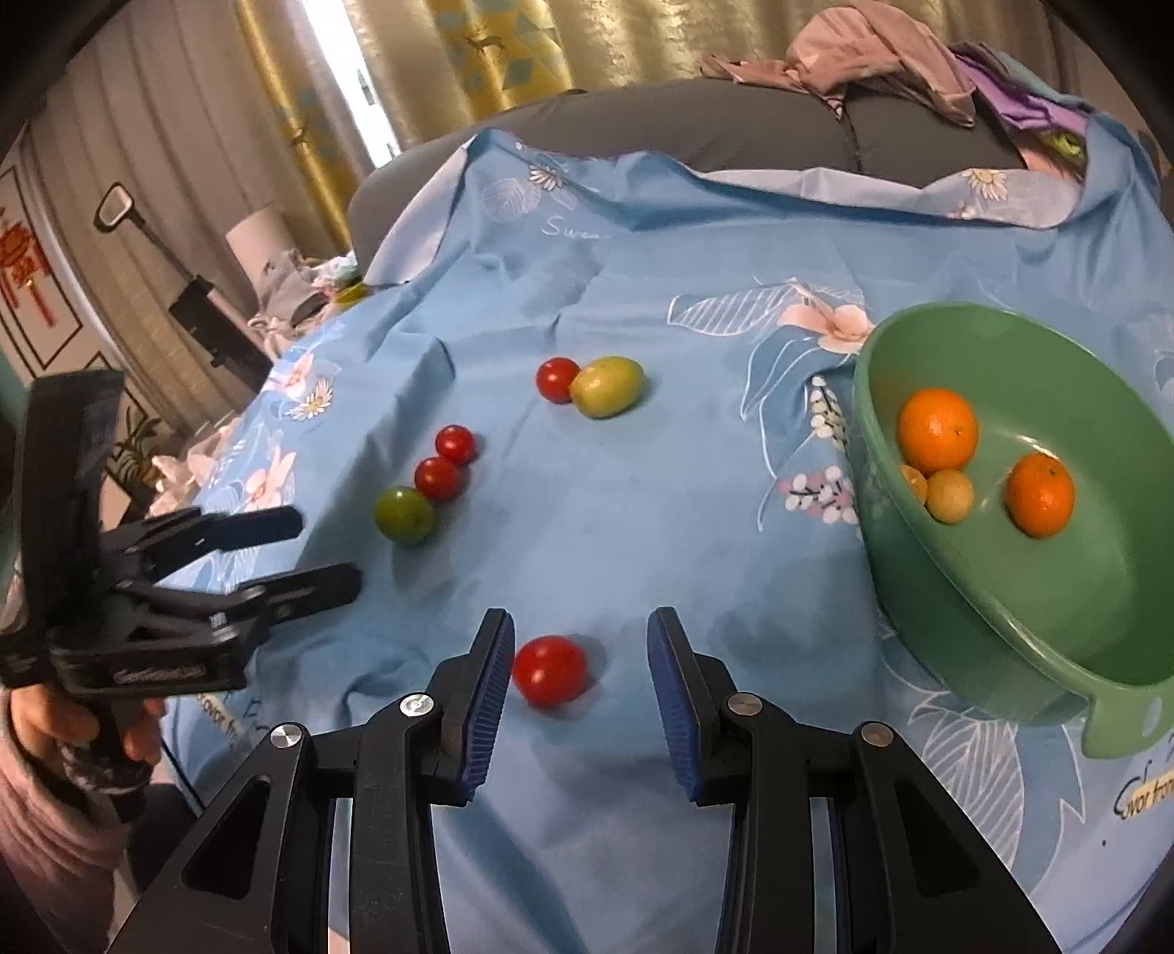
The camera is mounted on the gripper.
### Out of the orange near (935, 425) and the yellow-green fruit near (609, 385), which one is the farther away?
the yellow-green fruit

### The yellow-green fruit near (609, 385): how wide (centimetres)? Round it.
5 centimetres

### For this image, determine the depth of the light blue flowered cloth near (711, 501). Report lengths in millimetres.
215 millimetres

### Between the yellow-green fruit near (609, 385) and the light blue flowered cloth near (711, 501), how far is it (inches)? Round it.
4 inches

